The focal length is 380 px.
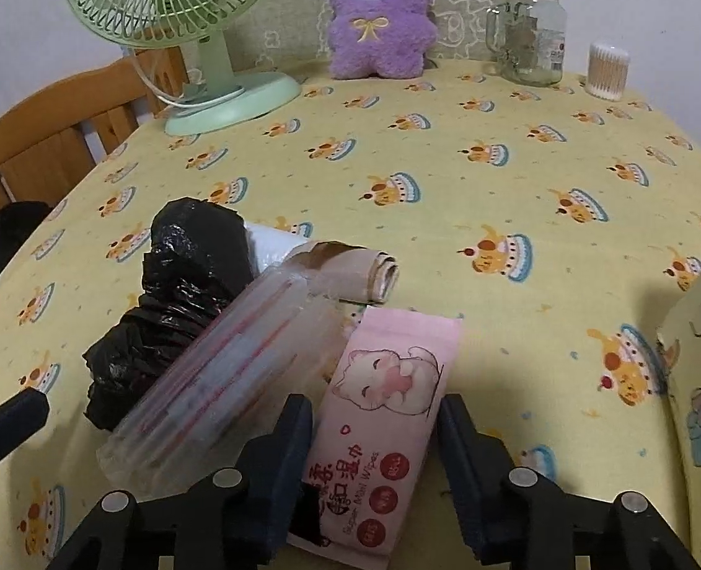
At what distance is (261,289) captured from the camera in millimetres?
138

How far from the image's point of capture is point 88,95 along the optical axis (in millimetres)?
541

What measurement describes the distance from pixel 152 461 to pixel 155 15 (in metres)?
0.350

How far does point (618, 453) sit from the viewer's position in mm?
101

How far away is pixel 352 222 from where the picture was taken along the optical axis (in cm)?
21.0

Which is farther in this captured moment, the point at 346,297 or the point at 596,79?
the point at 596,79

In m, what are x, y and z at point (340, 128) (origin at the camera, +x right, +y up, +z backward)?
(-0.010, 0.135, -0.312)

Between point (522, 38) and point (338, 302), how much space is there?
0.417 meters

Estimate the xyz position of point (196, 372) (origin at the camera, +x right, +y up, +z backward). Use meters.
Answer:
(-0.051, -0.028, -0.118)

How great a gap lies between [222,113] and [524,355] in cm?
37.6

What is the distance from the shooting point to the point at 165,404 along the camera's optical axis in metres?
0.112

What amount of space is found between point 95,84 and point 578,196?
771mm

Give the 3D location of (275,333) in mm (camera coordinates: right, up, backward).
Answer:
(-26, -16, -127)

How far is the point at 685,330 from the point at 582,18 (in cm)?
55.5

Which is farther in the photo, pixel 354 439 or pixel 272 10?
pixel 272 10

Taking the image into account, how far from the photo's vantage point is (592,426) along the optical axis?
0.110 meters

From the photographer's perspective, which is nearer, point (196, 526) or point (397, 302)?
point (196, 526)

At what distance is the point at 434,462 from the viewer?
0.369 feet

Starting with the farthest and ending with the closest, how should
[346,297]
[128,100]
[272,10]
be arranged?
1. [128,100]
2. [272,10]
3. [346,297]

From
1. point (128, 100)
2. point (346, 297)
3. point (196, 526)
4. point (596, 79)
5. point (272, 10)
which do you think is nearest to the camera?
point (196, 526)

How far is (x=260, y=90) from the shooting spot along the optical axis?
0.389m

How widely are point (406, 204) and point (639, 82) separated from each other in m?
0.559

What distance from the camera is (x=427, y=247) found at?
0.616ft
